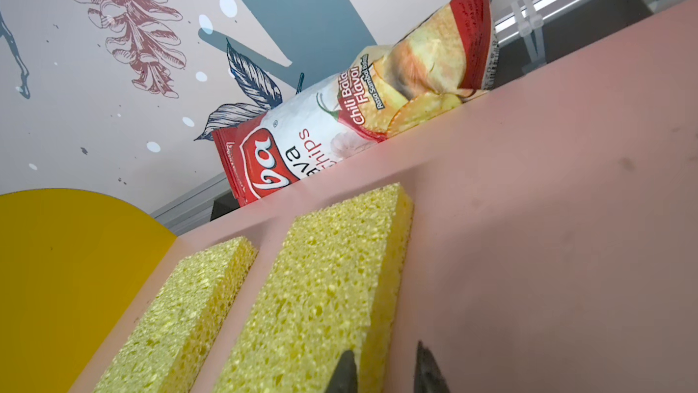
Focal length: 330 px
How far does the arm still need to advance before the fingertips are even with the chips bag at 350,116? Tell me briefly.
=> Approx. 15.7 cm.
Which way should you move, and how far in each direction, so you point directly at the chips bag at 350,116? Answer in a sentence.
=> Jog 2.1 cm left and 2.0 cm up.
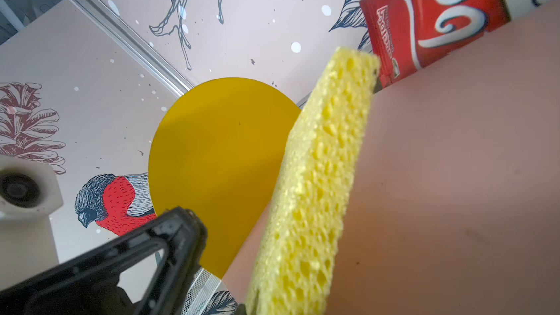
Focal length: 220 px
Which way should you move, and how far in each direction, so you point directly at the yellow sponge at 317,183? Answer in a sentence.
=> Jog 1.6 cm right and 5.7 cm up.
